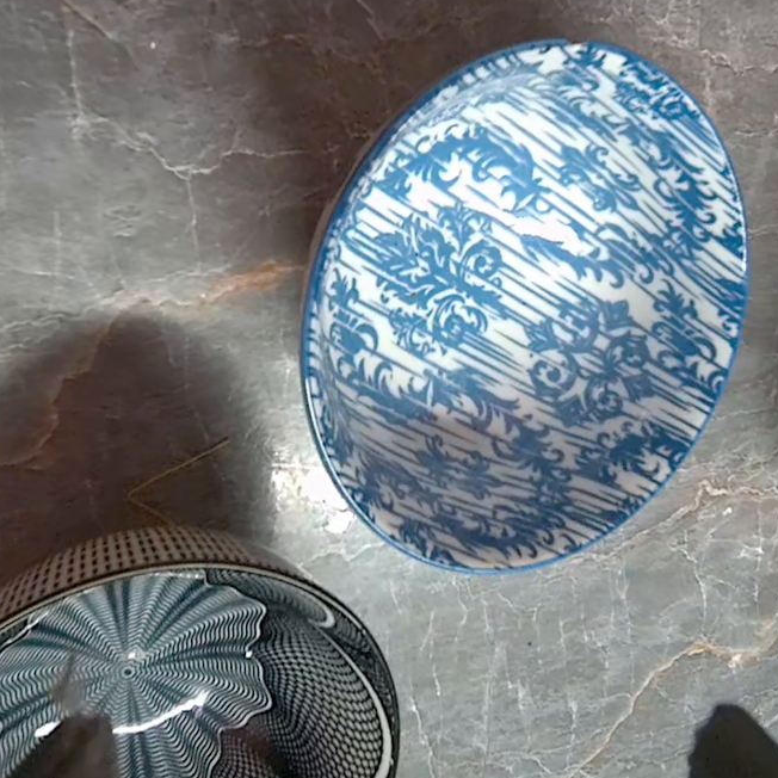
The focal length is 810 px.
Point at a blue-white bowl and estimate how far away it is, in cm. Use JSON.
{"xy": [524, 277], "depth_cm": 23.3}
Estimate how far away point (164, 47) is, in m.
0.19
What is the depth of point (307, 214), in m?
0.21
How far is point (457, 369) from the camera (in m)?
0.23
